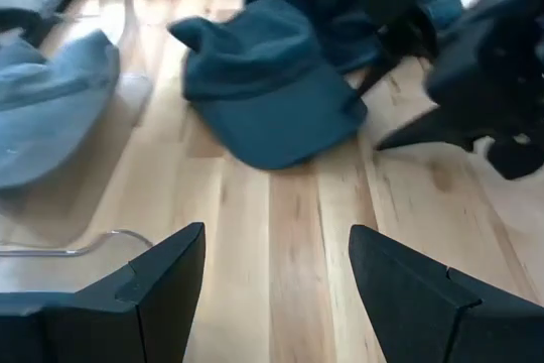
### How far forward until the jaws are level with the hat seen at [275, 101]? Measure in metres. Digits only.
0.217

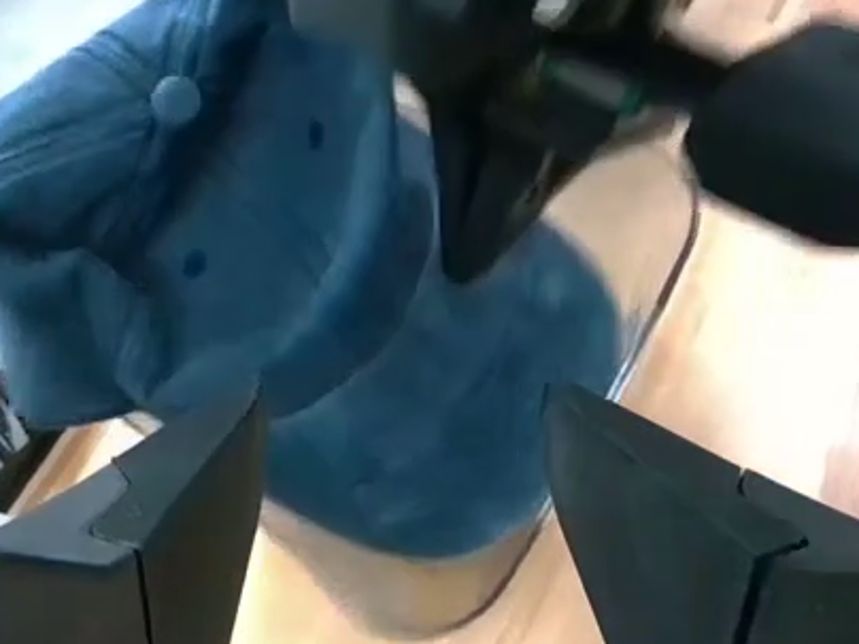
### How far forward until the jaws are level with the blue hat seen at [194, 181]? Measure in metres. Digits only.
0.152

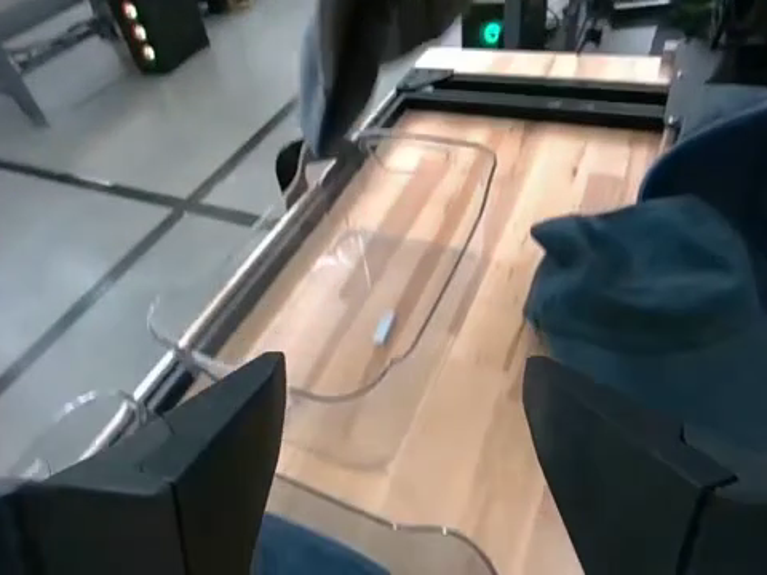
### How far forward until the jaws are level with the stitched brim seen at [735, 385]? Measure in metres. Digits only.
0.179

